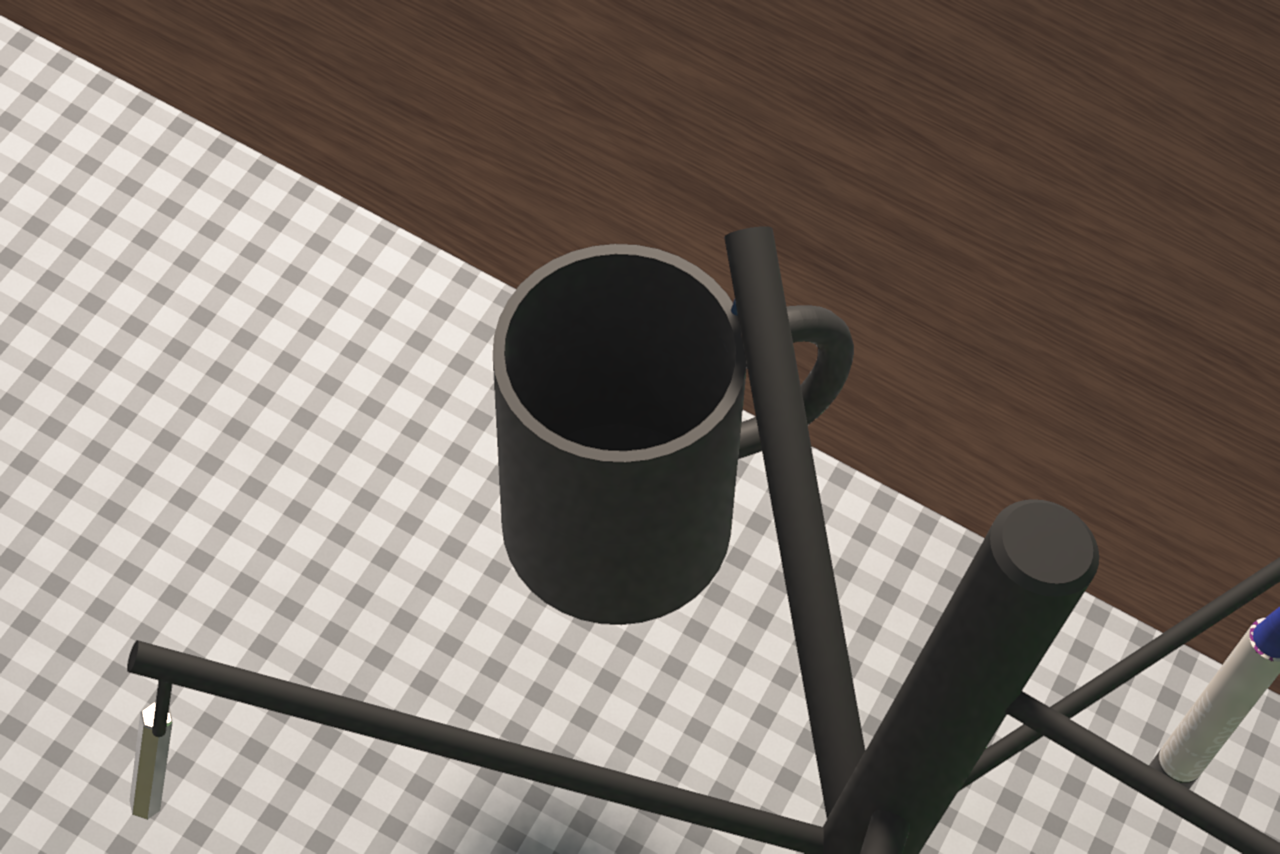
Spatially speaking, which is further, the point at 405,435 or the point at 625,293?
the point at 405,435

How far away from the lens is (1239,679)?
0.811 m

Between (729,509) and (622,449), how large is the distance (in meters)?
0.051

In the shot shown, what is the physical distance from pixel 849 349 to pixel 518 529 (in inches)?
4.06

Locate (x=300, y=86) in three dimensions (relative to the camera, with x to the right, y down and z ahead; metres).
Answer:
(-0.251, -0.252, 2.154)

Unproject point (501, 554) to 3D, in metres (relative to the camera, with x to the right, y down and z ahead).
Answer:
(-0.045, 0.042, 0.956)

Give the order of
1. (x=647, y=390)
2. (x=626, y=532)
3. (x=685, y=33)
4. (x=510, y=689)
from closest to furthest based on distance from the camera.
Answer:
1. (x=626, y=532)
2. (x=647, y=390)
3. (x=510, y=689)
4. (x=685, y=33)

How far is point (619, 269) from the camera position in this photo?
774 millimetres

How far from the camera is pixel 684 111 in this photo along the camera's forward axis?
221.6 cm

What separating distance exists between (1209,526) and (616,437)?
132.0cm

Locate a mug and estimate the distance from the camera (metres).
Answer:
(630, 388), 0.828 metres

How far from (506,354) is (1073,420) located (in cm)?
140.6

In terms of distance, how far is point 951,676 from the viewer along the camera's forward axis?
63.2 centimetres

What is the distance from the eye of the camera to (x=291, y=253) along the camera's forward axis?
1007 millimetres

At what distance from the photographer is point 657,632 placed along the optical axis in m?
0.951

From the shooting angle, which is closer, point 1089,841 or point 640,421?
point 640,421

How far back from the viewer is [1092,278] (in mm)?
2203

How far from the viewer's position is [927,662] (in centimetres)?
64.0
